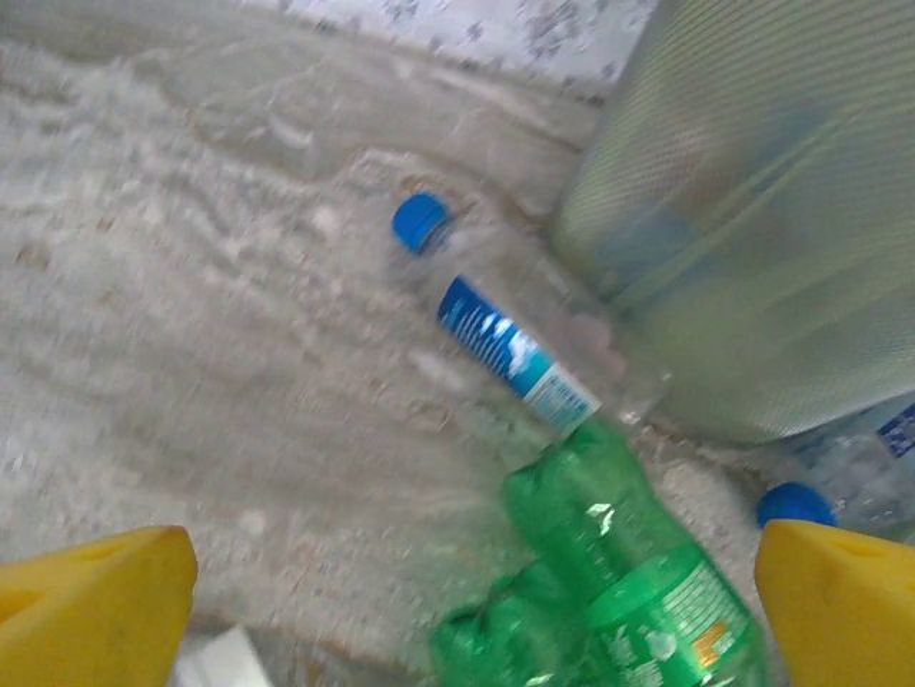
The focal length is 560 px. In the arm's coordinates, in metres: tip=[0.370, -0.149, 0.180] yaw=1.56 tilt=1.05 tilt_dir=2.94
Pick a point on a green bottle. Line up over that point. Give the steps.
Green bottle: pixel (668, 621)
Spot straight below the gripper: (345, 639)
Error right in the image ~ 0.111 m
Error up in the image ~ 0.005 m
Image right, in the arm's axes = (cos(yaw), sin(yaw)) = (cos(1.56), sin(1.56)) = (0.011, 1.000)
Image up, in the arm's axes = (-sin(yaw), cos(yaw)) = (-1.000, 0.011)
Move = error right * image right + error up * image up = 0.111 * (0.011, 1.000) + 0.005 * (-1.000, 0.011) = (-0.004, 0.111) m
Goal = tip + move = (0.370, -0.149) + (-0.004, 0.111) = (0.366, -0.038) m
Distance to move = sqrt((-0.004)**2 + 0.111**2) = 0.111 m
Lined up before moving (within 0.02 m)? 0.111 >= 0.02, so no
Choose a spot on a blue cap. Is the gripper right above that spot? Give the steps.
Blue cap: pixel (421, 213)
Spot straight below the gripper: (345, 639)
Error right in the image ~ 0.010 m
Error up in the image ~ 0.201 m
Image right, in the arm's axes = (cos(yaw), sin(yaw)) = (cos(1.56), sin(1.56)) = (0.011, 1.000)
Image up, in the arm's axes = (-sin(yaw), cos(yaw)) = (-1.000, 0.011)
Move = error right * image right + error up * image up = 0.010 * (0.011, 1.000) + 0.201 * (-1.000, 0.011) = (-0.201, 0.012) m
Goal = tip + move = (0.370, -0.149) + (-0.201, 0.012) = (0.169, -0.137) m
Distance to move = sqrt((-0.201)**2 + 0.012**2) = 0.201 m
Lined up (within 0.02 m)? 0.201 >= 0.02, so no
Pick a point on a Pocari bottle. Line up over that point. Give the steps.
Pocari bottle: pixel (529, 322)
Spot straight below the gripper: (345, 639)
Error right in the image ~ 0.062 m
Error up in the image ~ 0.131 m
Image right, in the arm's axes = (cos(yaw), sin(yaw)) = (cos(1.56), sin(1.56)) = (0.011, 1.000)
Image up, in the arm's axes = (-sin(yaw), cos(yaw)) = (-1.000, 0.011)
Move = error right * image right + error up * image up = 0.062 * (0.011, 1.000) + 0.131 * (-1.000, 0.011) = (-0.130, 0.063) m
Goal = tip + move = (0.370, -0.149) + (-0.130, 0.063) = (0.240, -0.086) m
Distance to move = sqrt((-0.130)**2 + 0.063**2) = 0.144 m
Lined up before moving (within 0.02 m)? 0.144 >= 0.02, so no
